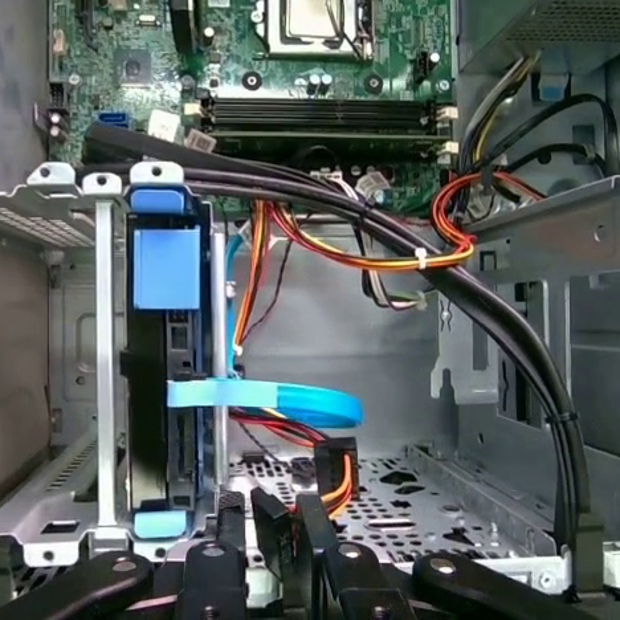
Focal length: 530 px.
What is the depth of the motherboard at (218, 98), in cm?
31.7
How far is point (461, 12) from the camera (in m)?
0.327
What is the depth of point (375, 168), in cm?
31.0
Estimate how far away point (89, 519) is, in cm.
18.3
